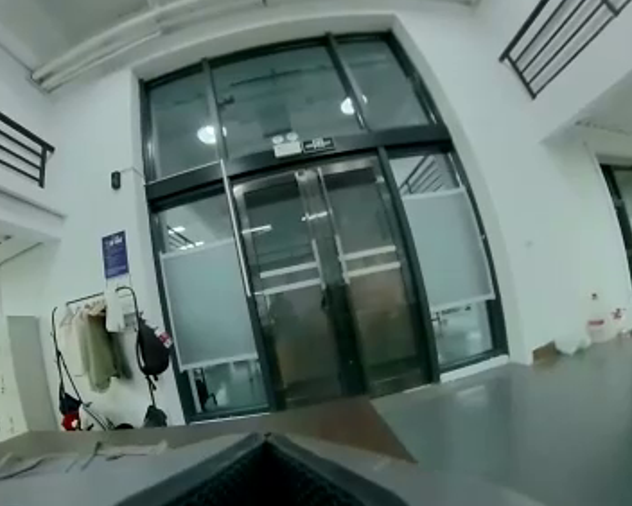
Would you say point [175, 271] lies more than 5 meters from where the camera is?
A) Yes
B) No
B) No
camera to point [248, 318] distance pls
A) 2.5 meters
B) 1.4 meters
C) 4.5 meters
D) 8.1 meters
A) 2.5 meters
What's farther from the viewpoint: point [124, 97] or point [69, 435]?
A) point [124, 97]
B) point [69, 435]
A) point [124, 97]
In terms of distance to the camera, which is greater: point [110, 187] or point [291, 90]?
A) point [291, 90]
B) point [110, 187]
A) point [291, 90]
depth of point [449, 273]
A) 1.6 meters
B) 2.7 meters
B) 2.7 meters
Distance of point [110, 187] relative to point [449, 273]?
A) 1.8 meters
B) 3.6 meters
B) 3.6 meters
